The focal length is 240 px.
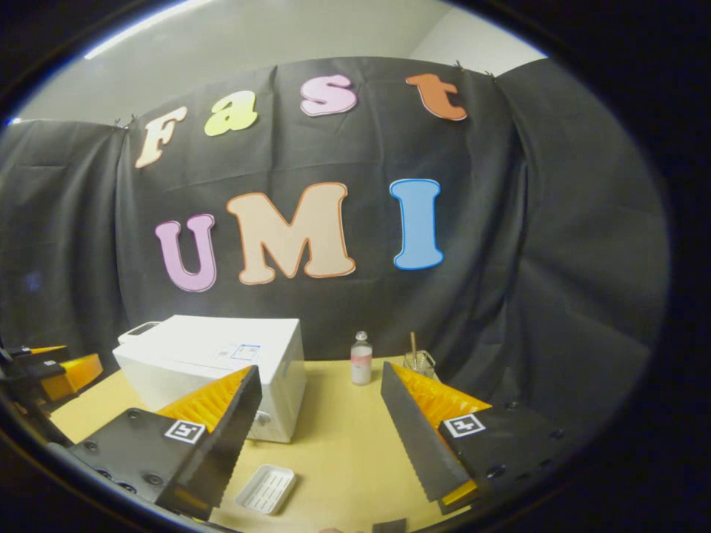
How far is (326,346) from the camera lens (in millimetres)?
759

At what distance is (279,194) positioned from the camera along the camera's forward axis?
0.640 meters

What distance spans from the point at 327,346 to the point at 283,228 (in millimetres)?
461

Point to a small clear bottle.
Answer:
(362, 358)

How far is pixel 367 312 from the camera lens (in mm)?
741

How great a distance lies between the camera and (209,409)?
7.5cm

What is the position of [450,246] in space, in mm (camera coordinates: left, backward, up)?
(-303, -710, 71)

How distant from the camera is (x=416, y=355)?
649mm

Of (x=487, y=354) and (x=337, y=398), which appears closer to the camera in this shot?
(x=337, y=398)

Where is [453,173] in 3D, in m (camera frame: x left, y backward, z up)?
(-0.323, -0.660, 0.330)

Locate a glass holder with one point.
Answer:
[419,363]

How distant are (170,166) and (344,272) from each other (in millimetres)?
759

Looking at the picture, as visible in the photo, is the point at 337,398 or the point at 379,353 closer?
the point at 337,398

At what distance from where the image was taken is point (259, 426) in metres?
0.335

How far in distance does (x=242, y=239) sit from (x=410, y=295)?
1.833ft

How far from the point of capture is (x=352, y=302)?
2.395 feet

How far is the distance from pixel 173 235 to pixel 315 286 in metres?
0.543

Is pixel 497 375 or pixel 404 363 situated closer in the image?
pixel 404 363

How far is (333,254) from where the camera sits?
0.691 metres
